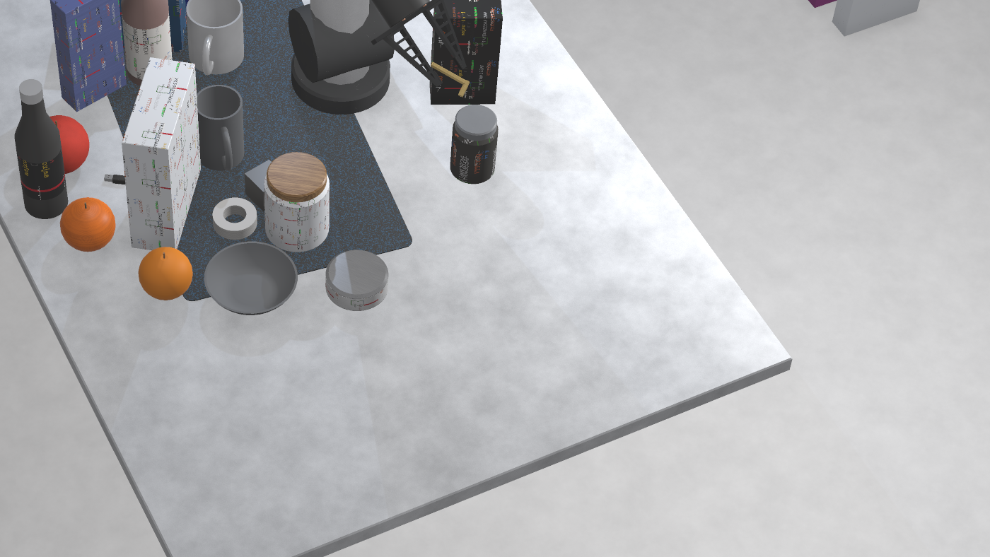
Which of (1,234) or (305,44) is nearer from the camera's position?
(305,44)

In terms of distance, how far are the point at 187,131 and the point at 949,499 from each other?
1.664m

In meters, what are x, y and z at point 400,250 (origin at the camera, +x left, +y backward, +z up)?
(0.130, -3.205, 0.039)

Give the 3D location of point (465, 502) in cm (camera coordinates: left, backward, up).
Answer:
(5.1, -403.3, -39.0)

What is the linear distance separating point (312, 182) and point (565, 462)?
1.146 meters

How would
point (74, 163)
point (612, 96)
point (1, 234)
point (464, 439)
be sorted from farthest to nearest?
1. point (612, 96)
2. point (1, 234)
3. point (74, 163)
4. point (464, 439)

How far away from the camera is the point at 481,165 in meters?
3.254

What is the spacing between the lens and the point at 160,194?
10.106 feet

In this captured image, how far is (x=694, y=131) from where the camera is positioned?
462.3cm

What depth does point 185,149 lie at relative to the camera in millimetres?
3134

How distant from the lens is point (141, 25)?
10.731 feet

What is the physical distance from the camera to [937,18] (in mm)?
4871

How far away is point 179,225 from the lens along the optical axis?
3176mm

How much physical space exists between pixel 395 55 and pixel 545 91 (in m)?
0.230

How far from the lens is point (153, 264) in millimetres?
3080

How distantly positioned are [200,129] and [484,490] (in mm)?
664

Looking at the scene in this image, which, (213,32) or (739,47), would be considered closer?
(213,32)
